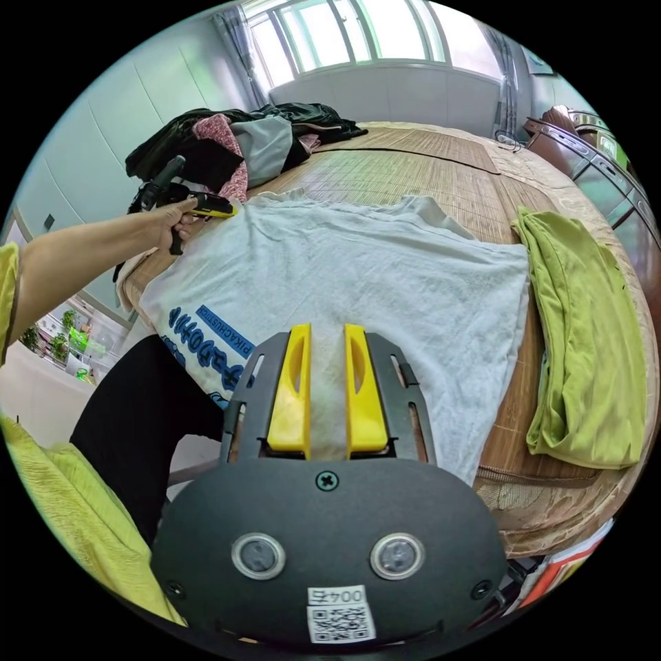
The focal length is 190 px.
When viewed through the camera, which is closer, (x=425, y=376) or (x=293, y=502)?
(x=293, y=502)

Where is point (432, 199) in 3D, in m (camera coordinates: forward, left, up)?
(0.232, -0.161, 0.211)

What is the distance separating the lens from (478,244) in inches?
7.79

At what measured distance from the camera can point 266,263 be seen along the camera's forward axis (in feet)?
0.874

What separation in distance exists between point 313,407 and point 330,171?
1.930 feet

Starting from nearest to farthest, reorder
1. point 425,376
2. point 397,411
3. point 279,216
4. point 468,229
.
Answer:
point 397,411 < point 425,376 < point 468,229 < point 279,216

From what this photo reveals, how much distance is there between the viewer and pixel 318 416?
0.156m

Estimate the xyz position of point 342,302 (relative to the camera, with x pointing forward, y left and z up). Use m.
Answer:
(0.205, -0.015, 0.034)

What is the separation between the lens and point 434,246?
0.215 metres

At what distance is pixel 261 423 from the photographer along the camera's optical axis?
64 millimetres

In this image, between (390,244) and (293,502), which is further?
(390,244)

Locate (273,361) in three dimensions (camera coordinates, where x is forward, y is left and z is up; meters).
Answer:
(0.090, 0.027, -0.013)

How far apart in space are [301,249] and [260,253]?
0.073 meters

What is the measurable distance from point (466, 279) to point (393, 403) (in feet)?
0.633

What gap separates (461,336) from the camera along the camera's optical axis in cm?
15.7

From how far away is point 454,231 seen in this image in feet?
0.734

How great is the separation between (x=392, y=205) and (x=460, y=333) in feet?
0.861

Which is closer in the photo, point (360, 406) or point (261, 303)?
point (360, 406)

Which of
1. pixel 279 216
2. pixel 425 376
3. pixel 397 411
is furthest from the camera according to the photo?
pixel 279 216

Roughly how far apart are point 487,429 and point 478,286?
14.9cm

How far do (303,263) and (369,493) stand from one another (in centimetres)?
25.2

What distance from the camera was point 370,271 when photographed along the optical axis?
21.7cm

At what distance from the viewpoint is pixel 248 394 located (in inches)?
2.93
